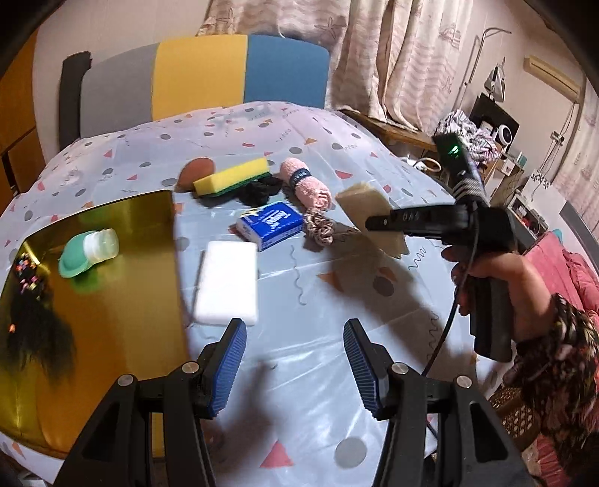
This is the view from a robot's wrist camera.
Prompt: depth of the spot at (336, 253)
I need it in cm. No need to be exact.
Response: 30

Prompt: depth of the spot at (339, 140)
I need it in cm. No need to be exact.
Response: 55

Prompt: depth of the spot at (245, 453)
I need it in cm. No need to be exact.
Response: 13

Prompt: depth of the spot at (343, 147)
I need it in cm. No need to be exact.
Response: 51

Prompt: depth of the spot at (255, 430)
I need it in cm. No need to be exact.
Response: 15

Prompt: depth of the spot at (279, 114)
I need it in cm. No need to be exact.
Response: 60

